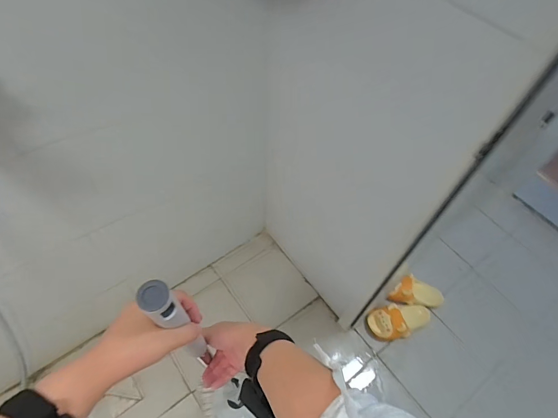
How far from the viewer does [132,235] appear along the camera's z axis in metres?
1.195

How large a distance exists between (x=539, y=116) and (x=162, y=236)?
54.42 inches

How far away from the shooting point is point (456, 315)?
4.881 feet

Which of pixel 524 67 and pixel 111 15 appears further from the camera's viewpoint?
pixel 111 15

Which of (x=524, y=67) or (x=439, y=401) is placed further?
(x=439, y=401)

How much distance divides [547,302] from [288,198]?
3.848 ft

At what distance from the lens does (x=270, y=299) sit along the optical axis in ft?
4.446

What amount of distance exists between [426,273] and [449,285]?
10.3 centimetres

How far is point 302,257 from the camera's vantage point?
4.410ft

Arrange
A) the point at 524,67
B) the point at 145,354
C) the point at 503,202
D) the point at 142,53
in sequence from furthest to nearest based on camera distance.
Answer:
the point at 503,202, the point at 142,53, the point at 524,67, the point at 145,354

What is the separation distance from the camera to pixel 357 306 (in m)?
1.139

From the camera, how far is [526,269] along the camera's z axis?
1.481 m

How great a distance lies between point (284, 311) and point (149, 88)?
93.3cm

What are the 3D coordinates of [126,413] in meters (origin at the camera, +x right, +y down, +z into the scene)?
(-0.496, 0.666, 1.140)

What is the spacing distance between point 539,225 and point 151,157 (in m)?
1.582

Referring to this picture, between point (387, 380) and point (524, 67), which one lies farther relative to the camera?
point (387, 380)

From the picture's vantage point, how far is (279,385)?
37.2 cm

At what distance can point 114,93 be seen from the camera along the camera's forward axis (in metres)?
1.067

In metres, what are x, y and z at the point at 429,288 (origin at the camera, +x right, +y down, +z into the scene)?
(0.581, 0.308, 1.340)

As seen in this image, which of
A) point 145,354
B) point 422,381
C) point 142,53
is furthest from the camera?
point 422,381

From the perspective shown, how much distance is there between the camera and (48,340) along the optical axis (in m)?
0.942

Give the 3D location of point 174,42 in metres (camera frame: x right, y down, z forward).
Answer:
(-0.350, -0.556, 1.168)

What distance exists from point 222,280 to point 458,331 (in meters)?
1.027
